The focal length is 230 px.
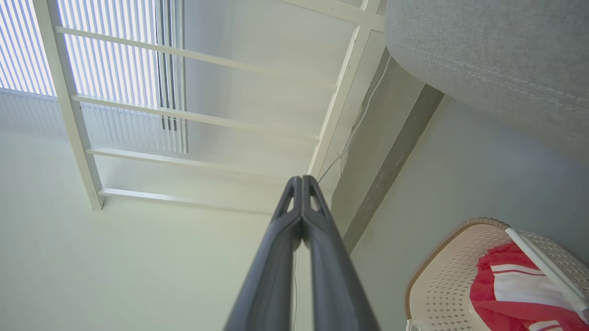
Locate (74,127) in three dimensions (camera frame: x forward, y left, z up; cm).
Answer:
(73.0, 74.4, 12.8)

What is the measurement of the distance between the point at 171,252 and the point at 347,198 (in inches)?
30.09

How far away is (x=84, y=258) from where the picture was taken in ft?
2.829

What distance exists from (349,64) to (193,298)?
1050 mm

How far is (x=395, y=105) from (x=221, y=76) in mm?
655

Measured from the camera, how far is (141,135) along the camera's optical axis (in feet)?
3.047

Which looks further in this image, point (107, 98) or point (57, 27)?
point (107, 98)

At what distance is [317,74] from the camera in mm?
912

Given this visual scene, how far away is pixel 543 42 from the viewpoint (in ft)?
0.423

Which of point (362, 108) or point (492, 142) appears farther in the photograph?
point (362, 108)

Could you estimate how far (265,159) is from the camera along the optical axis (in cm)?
107.2

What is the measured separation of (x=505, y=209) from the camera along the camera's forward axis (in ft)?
1.376

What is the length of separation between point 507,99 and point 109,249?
1230 mm

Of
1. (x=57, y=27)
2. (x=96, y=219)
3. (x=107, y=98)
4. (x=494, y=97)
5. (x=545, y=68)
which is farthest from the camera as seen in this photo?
(x=96, y=219)

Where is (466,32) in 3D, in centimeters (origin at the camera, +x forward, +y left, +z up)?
(18.8, -14.7, 11.5)

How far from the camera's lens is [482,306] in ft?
1.169

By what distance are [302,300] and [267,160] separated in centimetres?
64.6

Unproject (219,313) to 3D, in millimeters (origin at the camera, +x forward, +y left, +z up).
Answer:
(911, 310, -608)

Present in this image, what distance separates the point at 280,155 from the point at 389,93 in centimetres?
54.2

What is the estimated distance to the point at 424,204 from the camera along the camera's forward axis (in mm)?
625

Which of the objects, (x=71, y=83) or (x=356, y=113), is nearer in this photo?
(x=71, y=83)

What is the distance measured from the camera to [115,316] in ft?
2.723

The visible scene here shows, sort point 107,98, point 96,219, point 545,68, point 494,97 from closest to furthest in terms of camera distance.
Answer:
point 545,68 < point 494,97 < point 107,98 < point 96,219
